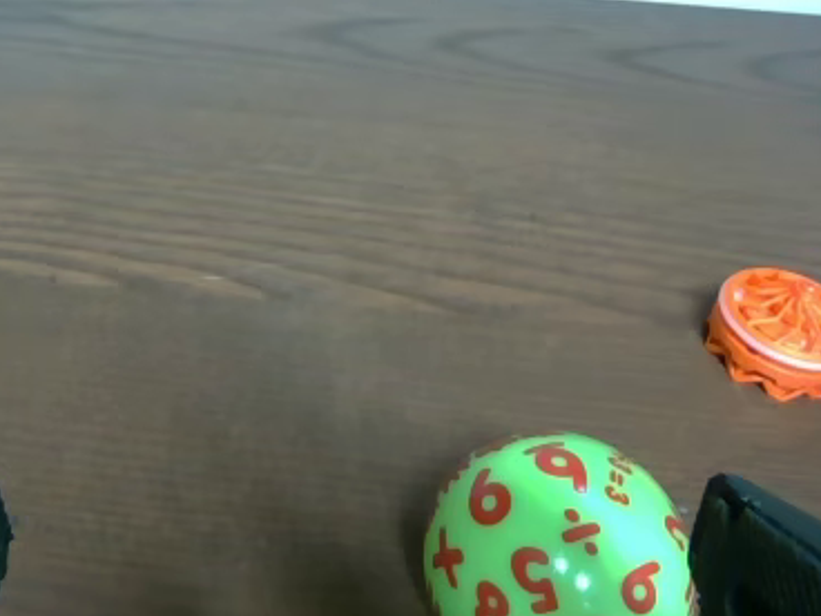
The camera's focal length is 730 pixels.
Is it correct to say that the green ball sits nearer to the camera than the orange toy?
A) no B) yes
B
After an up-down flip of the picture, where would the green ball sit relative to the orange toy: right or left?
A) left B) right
A
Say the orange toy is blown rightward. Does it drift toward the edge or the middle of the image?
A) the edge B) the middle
A
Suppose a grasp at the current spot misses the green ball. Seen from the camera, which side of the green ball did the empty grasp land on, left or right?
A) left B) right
A
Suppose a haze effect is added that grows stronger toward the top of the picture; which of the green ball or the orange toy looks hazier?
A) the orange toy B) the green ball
A
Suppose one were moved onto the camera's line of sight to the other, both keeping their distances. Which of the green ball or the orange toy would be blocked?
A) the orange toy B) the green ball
A
